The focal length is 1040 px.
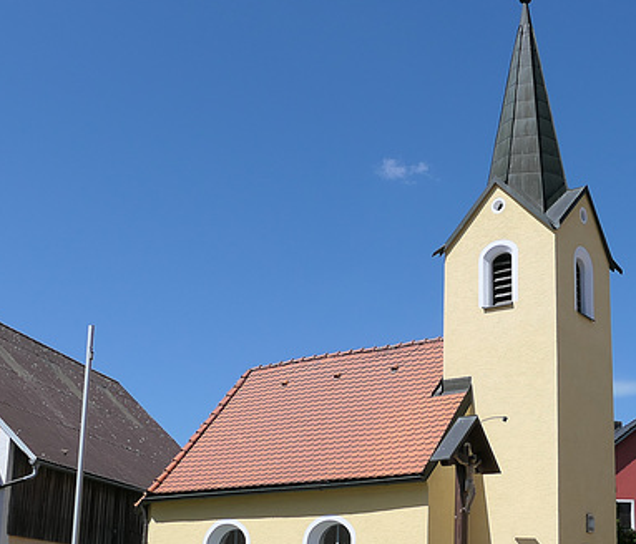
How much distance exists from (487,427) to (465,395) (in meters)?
0.86

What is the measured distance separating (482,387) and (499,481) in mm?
2201

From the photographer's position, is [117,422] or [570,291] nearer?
[570,291]

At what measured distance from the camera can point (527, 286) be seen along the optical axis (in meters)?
23.6

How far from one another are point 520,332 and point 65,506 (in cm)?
1342

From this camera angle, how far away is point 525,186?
2542cm

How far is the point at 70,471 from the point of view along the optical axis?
2820 cm

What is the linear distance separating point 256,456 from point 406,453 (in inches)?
176

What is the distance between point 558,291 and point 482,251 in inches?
93.0

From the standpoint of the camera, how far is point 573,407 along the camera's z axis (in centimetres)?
2287

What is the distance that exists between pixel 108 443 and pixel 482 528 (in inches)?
556

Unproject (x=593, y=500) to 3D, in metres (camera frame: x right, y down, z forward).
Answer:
(6.25, 5.17, 23.16)

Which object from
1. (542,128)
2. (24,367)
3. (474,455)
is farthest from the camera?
(24,367)

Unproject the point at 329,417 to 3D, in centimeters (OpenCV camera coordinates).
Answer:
(29, 357, 2551)

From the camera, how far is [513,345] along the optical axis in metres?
23.3

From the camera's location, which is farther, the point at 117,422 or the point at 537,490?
the point at 117,422

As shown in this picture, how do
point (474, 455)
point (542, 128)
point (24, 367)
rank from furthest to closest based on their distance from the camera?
point (24, 367) → point (542, 128) → point (474, 455)

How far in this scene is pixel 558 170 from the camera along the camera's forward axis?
1031 inches

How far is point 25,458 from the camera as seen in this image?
2677cm

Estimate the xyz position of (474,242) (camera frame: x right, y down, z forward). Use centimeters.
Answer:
(375, -70, 2501)

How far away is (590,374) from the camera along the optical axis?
23.9m

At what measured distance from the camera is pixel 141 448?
34588mm
